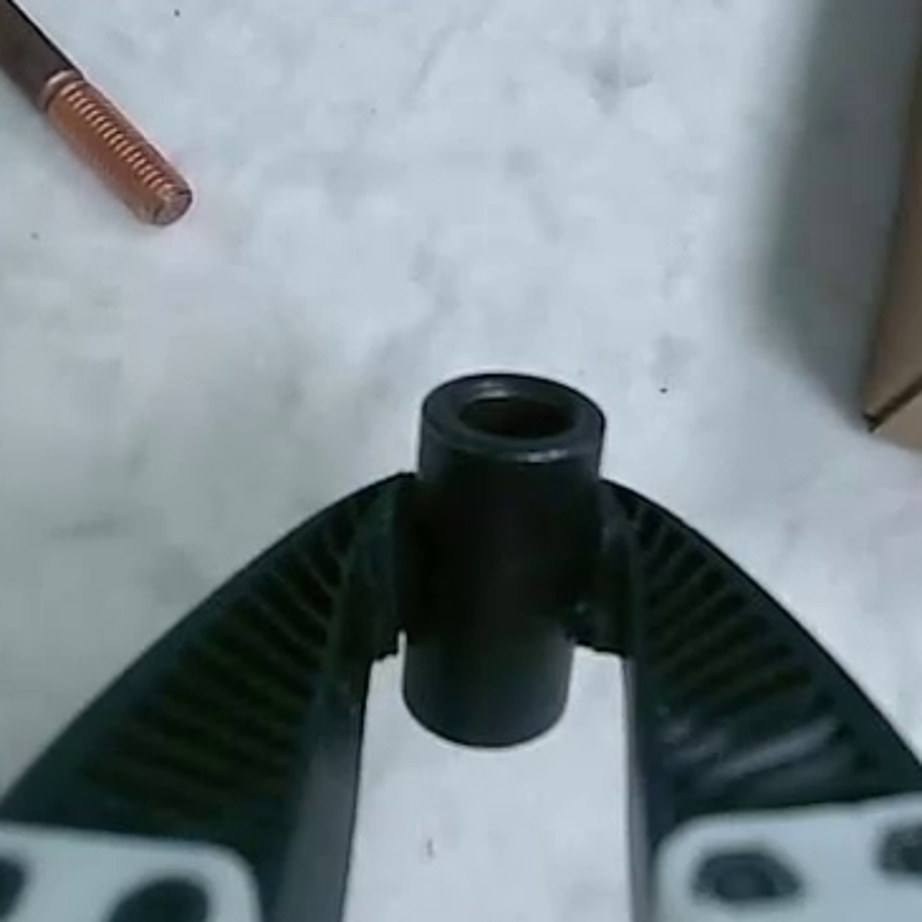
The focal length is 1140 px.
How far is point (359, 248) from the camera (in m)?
0.199
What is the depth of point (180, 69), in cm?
21.2
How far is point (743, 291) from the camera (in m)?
0.203
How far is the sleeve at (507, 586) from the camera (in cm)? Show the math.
Real size ≈ 4.2 cm
Endpoints: (495, 373), (517, 744)
Size in the image = sqrt((517 - 495)^2 + (744 - 373)^2) = 372 px
Distance = focal length * real size / size in the image = 1140 * 4.2 / 372 = 12.9 cm
